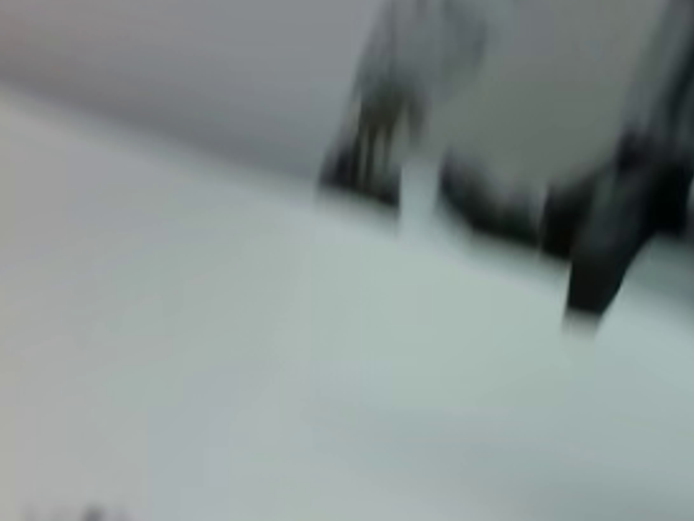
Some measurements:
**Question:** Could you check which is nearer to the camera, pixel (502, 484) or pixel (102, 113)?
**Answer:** pixel (502, 484)

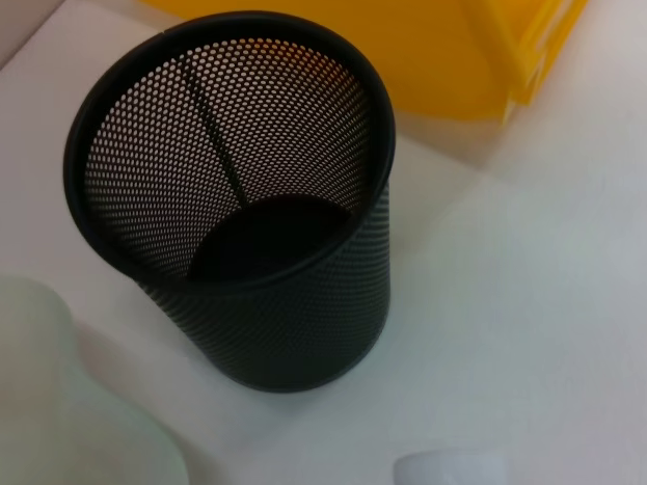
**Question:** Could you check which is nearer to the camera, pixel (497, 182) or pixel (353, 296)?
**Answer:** pixel (353, 296)

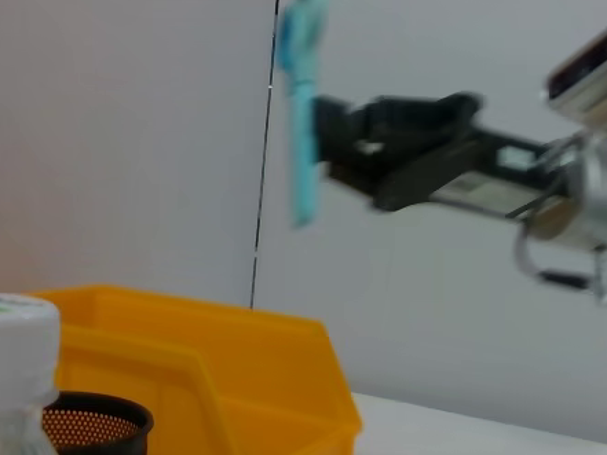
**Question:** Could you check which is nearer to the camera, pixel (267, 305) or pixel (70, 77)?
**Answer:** pixel (70, 77)

